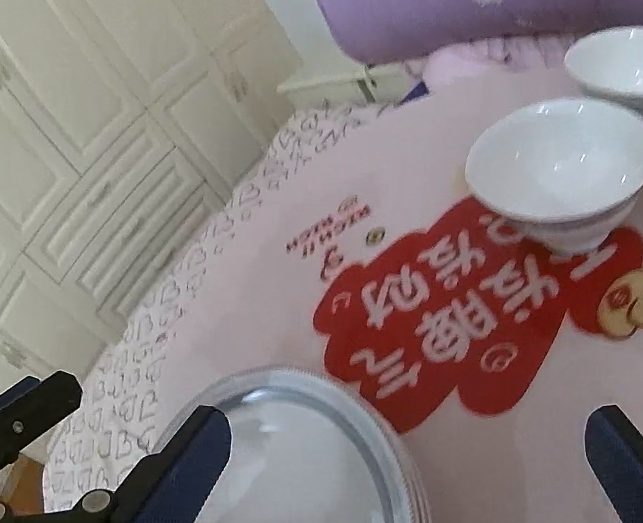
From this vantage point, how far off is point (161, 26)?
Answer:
approx. 146.0 cm
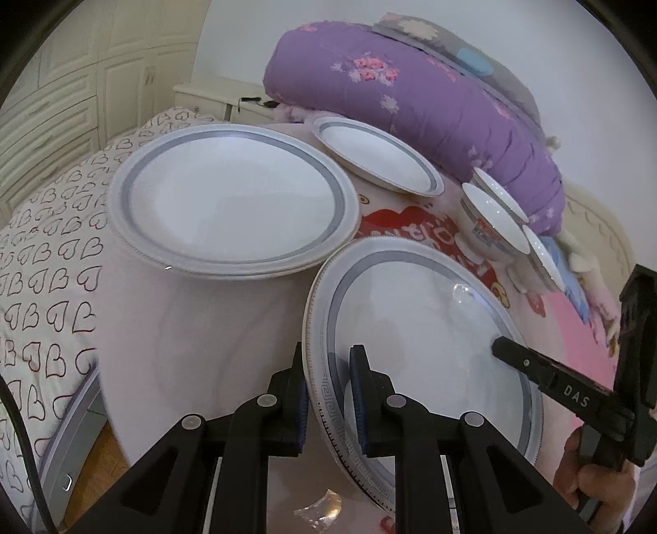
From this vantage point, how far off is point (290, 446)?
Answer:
approx. 6.6 cm
